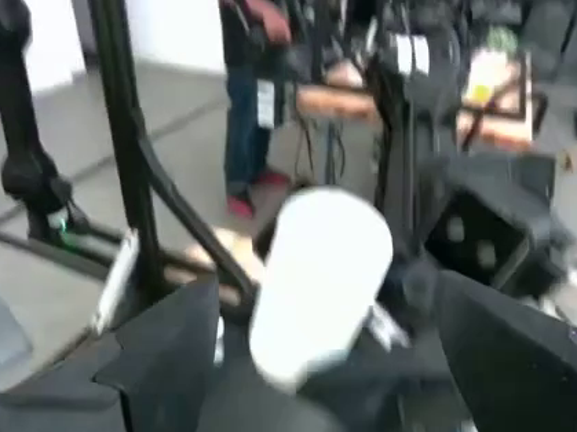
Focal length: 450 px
Of the two, the point at (x=572, y=112) and the point at (x=25, y=198), which one is farther back? Answer in JSON.
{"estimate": "point at (x=572, y=112)"}
What's the camera's distance to the point at (x=307, y=37)? (in metres) No need to be exact. Answer in JSON.
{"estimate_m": 1.7}
How much distance lies between the point at (x=25, y=198) and the point at (x=157, y=116), point to point? (in metres) No need to be exact. Answer in JSON.
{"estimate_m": 3.1}
What is the distance between the camera and the point at (x=157, y=116)? (in metres) No need to be exact. Answer in JSON.
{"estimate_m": 3.7}
How far does the point at (x=572, y=112) sit from the point at (x=307, y=37)? (in metres) No need to be exact. Answer in JSON.
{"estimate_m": 3.5}
